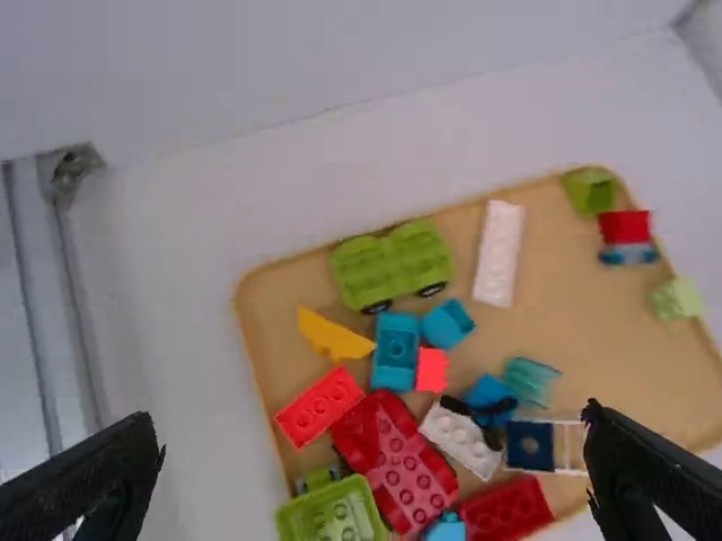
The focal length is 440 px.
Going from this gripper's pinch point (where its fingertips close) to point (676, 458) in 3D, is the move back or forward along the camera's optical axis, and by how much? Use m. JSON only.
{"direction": "back", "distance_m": 0.025}

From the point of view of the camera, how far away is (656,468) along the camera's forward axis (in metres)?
0.072

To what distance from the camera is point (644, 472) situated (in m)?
0.075

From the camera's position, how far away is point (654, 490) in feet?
0.239

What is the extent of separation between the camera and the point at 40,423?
0.293m

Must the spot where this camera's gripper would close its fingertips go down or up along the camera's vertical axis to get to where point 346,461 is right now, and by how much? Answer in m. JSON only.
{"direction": "down", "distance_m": 0.098}

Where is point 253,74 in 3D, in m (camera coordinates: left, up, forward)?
(0.092, 0.157, 0.344)

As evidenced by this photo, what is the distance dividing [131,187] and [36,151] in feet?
0.230

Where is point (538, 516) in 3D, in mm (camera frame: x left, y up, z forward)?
(-121, -175, 315)

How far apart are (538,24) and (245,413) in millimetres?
436

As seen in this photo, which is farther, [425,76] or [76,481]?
[425,76]

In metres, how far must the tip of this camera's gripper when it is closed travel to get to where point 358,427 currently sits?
0.237

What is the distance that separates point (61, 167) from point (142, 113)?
85 mm

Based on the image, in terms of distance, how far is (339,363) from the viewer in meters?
0.351

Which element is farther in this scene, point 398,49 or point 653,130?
point 653,130

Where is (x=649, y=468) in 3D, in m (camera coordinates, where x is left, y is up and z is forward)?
(-0.047, -0.033, 0.074)

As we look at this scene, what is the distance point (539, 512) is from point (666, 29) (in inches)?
21.41

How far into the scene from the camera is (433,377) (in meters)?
0.328

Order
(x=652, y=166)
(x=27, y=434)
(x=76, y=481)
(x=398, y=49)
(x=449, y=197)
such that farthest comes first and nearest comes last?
(x=652, y=166) > (x=449, y=197) > (x=398, y=49) > (x=27, y=434) > (x=76, y=481)

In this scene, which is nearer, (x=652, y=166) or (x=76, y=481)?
(x=76, y=481)

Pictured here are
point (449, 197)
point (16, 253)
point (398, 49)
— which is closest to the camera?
point (16, 253)

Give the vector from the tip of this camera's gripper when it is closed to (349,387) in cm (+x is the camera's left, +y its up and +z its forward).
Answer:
(1.7, -5.1, 24.1)

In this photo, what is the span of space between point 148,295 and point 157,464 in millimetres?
298

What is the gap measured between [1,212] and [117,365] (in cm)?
14.3

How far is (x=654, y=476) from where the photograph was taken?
73mm

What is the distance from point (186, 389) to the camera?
34.0 centimetres

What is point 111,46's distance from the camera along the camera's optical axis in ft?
0.910
